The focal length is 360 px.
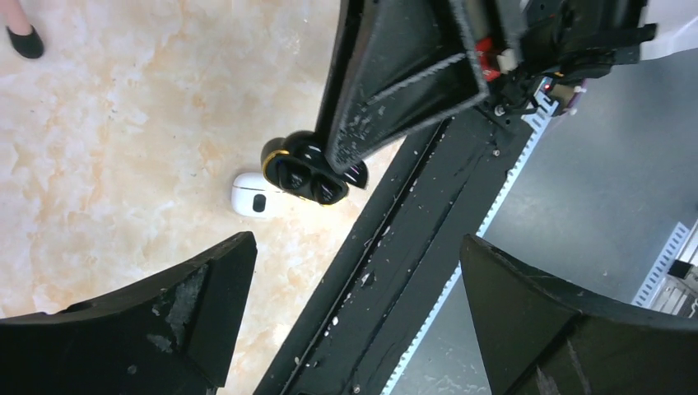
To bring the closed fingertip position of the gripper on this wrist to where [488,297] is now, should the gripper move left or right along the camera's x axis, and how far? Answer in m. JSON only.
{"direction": "right", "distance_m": 0.045}

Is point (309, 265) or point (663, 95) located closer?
point (309, 265)

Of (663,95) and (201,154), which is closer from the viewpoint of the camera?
(201,154)

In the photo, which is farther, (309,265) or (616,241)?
(616,241)

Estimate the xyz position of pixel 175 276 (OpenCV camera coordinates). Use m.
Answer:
(-0.048, 0.021, 0.095)

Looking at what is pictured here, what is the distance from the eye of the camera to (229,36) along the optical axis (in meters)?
0.34

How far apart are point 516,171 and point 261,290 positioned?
1.175 ft

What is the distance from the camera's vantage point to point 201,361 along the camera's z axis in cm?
10.0

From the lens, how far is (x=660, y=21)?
29.1cm

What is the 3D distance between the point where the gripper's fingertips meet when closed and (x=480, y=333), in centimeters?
5.8

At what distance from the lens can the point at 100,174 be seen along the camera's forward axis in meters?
0.33

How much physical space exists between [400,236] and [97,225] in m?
0.32

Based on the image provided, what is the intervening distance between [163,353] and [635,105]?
666 mm

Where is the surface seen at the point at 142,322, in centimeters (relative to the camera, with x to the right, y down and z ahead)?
(-4.3, 2.5, 7.2)

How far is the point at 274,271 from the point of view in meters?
0.40

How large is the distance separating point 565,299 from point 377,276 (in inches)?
14.37

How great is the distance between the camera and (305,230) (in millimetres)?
402

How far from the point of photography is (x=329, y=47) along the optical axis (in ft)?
1.23

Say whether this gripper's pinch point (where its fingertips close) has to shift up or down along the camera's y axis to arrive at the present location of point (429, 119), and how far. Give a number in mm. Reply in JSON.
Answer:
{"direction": "up", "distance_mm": 56}

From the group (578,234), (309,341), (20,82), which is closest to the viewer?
(20,82)

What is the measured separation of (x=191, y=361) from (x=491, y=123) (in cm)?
44.0

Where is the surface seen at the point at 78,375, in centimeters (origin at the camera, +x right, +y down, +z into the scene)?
(-4.6, 2.9, 5.8)

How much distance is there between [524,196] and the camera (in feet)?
1.60

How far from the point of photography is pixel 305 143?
0.18 metres

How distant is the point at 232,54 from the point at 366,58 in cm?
24.9

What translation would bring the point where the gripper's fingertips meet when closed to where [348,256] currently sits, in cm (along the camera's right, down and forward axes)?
(-0.7, 5.1, 27.8)

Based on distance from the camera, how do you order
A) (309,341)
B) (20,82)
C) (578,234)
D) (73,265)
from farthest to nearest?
(578,234) > (309,341) > (73,265) > (20,82)
